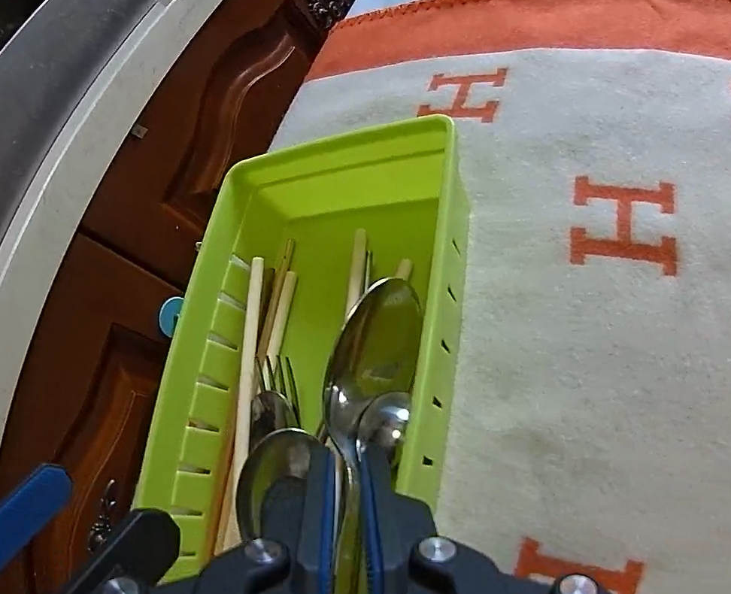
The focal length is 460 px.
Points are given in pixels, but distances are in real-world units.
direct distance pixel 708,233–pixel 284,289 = 20 centimetres
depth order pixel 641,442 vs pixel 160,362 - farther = pixel 160,362
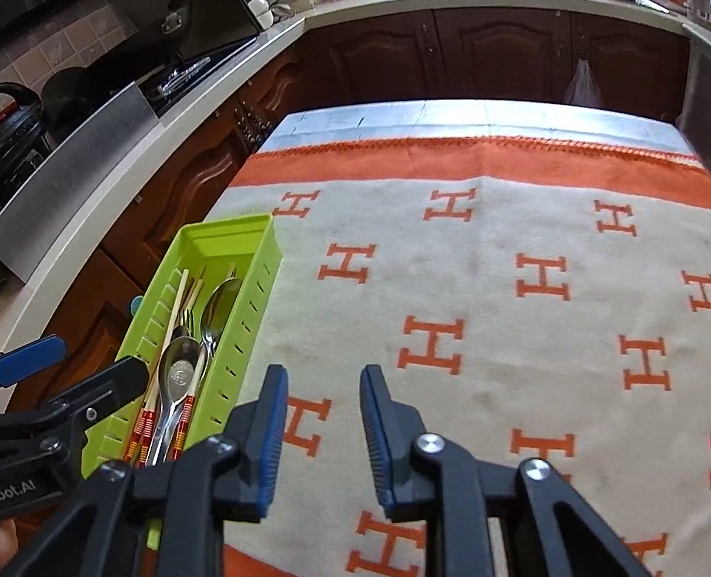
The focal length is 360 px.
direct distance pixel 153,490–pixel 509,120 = 52 centimetres
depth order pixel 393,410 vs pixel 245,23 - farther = pixel 245,23
